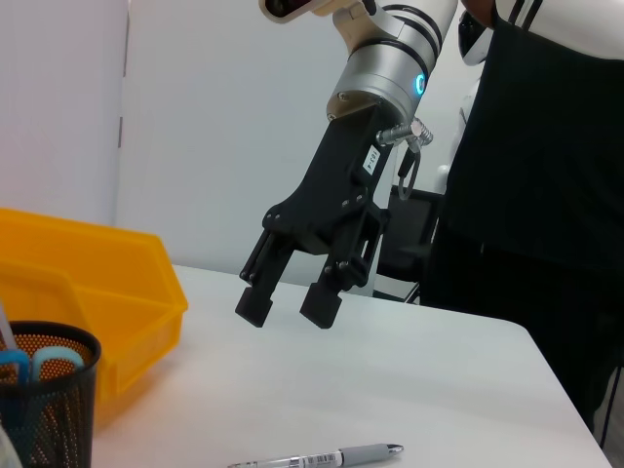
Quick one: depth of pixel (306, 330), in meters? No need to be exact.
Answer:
0.69 m.
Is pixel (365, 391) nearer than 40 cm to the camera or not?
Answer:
Nope.
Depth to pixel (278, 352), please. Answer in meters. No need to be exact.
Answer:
0.61 m.
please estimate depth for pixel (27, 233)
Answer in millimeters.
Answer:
550 mm.
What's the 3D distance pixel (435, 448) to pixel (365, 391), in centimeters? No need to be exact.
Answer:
10 cm.
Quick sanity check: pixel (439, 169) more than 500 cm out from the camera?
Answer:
Nope.
